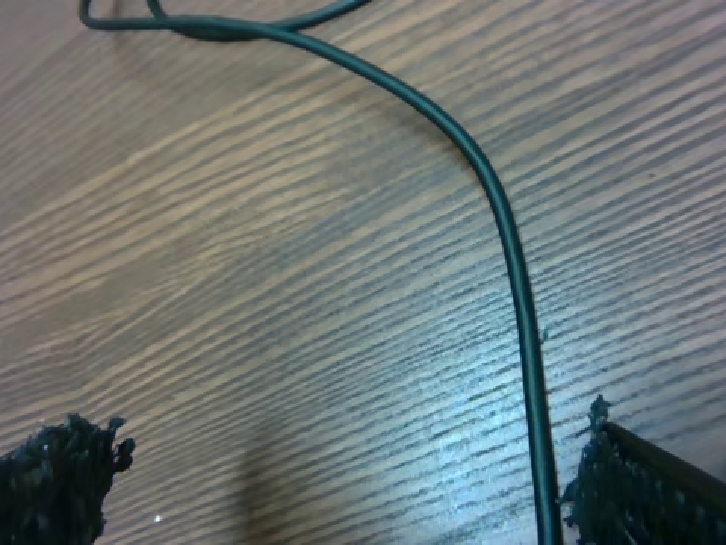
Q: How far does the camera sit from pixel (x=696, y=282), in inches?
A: 4.4
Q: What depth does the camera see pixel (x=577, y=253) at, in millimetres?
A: 123
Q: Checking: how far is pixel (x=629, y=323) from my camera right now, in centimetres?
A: 11.3
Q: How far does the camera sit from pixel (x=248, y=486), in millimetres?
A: 131
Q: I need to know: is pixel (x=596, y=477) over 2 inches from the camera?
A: yes
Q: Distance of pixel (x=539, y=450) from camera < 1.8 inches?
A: no
